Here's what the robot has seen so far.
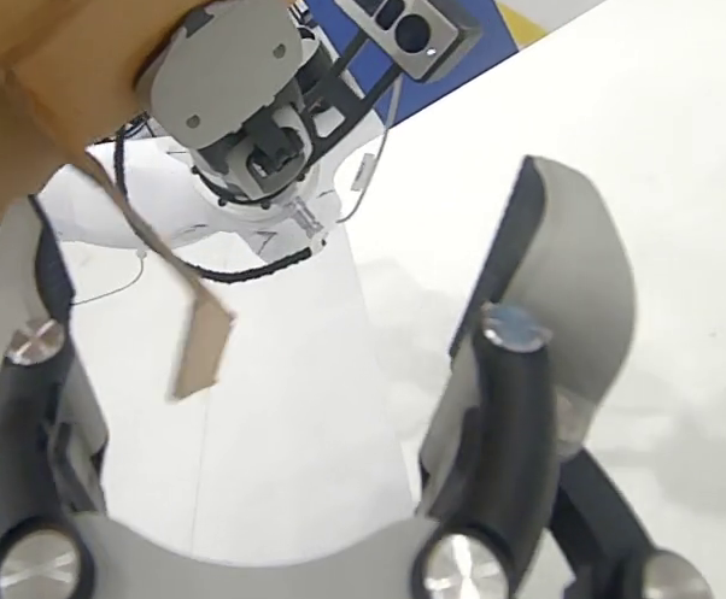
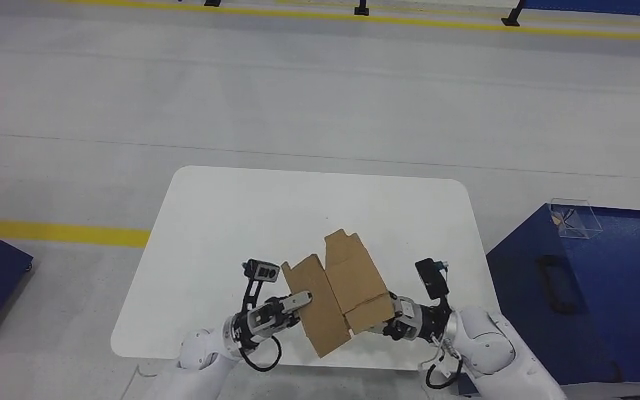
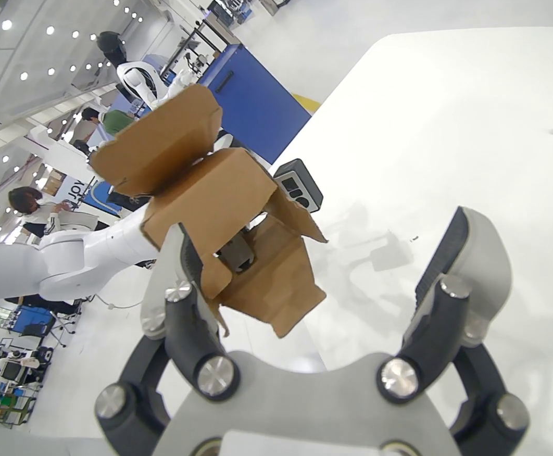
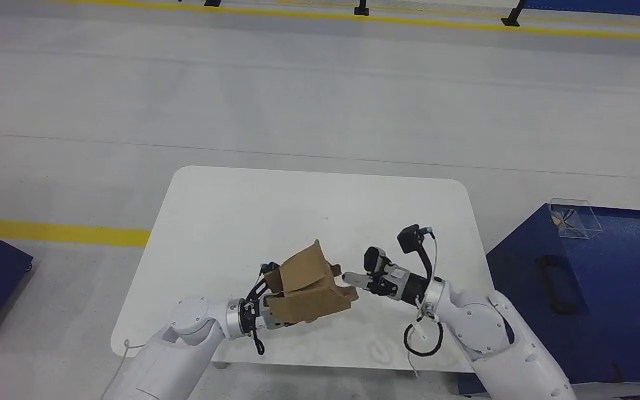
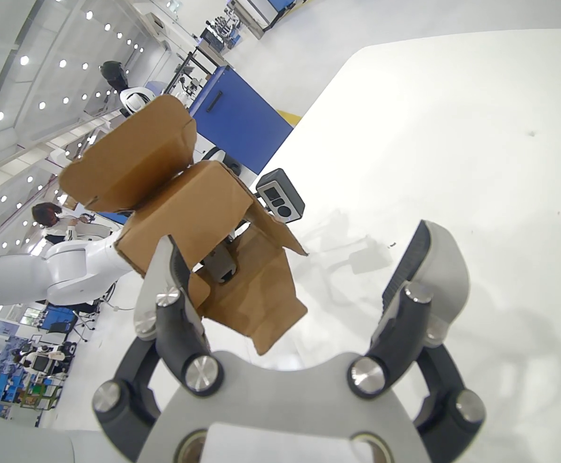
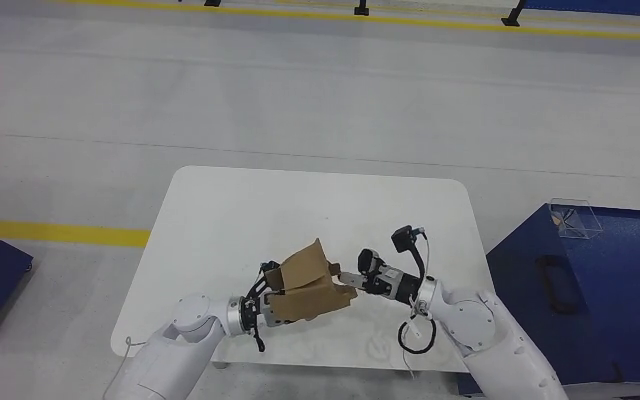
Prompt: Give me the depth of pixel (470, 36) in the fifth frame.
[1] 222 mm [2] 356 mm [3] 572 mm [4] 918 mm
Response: 2

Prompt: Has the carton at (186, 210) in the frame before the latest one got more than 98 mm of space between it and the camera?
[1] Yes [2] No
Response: 1

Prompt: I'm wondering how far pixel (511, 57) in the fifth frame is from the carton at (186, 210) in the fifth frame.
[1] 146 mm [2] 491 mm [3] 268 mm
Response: 2

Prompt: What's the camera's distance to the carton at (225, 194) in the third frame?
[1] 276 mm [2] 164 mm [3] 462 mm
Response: 2

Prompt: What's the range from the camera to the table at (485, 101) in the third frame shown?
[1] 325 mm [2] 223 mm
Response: 1

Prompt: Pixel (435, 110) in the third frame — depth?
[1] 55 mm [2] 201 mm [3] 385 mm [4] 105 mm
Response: 3

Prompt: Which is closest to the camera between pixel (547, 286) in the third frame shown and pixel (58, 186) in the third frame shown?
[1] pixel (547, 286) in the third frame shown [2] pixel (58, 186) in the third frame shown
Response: 1

